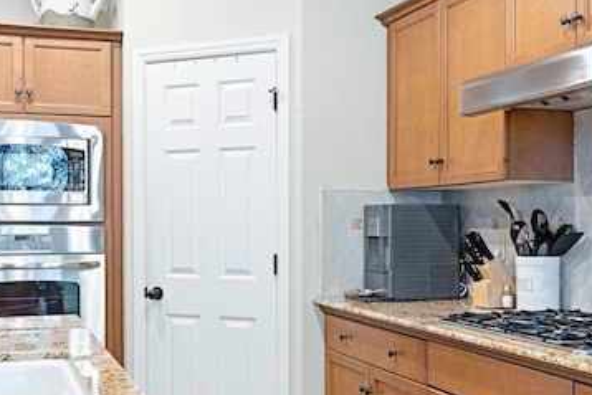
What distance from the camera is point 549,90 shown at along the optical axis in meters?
2.36

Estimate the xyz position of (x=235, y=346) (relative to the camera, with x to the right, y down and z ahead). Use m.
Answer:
(-0.28, 0.68, 3.69)

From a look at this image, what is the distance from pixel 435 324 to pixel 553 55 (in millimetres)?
920

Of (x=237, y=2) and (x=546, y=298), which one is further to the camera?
(x=237, y=2)

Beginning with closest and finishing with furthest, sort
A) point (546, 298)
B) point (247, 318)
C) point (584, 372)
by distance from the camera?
point (584, 372) < point (546, 298) < point (247, 318)

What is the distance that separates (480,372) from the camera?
93.9 inches

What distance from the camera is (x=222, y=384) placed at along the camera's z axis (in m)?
3.70

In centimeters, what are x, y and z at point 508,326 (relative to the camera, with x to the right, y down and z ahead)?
(64, 39, 244)

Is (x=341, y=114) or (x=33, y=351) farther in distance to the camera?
(x=341, y=114)

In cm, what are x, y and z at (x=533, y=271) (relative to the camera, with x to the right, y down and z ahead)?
(86, 27, 292)

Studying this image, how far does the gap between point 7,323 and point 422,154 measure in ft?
5.79

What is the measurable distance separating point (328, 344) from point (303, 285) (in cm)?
28

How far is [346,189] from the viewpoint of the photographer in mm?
3672

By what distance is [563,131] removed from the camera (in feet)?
9.65

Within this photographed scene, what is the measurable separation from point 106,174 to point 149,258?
1.61ft

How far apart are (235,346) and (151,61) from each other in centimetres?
138

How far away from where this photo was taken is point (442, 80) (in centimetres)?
326

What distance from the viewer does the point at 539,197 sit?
3.16 metres

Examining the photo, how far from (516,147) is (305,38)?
118 centimetres

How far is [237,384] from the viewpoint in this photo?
12.1 feet

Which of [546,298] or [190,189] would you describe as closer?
[546,298]

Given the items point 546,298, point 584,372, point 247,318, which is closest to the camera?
point 584,372

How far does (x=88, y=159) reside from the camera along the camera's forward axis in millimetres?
3946
